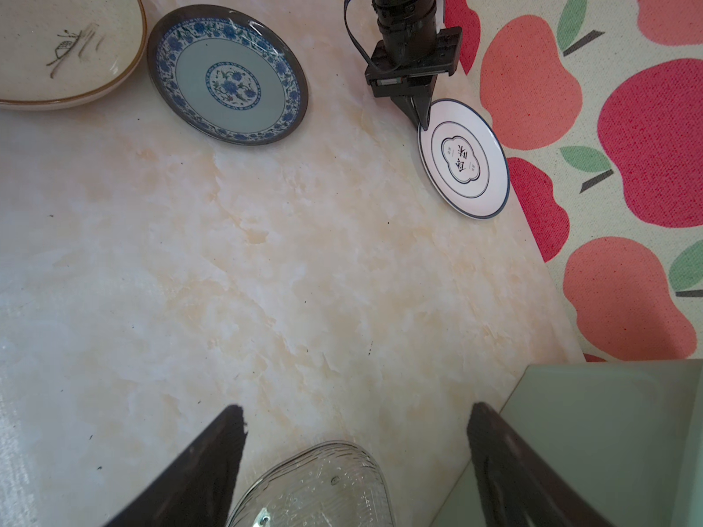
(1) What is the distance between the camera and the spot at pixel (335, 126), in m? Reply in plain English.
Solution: The spot at pixel (335, 126) appears at a camera distance of 0.359m.
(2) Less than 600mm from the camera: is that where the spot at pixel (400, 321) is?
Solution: yes
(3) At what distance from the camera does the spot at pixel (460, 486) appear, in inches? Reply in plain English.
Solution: The spot at pixel (460, 486) appears at a camera distance of 12.5in.
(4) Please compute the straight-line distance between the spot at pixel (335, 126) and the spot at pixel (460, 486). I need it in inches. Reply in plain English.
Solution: The spot at pixel (335, 126) and the spot at pixel (460, 486) are 15.9in apart.
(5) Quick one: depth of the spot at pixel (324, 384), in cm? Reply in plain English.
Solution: The estimated depth of the spot at pixel (324, 384) from the camera is 28.9cm.
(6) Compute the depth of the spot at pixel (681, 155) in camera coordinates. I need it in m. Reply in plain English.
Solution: The spot at pixel (681, 155) sits 0.345m from the camera.
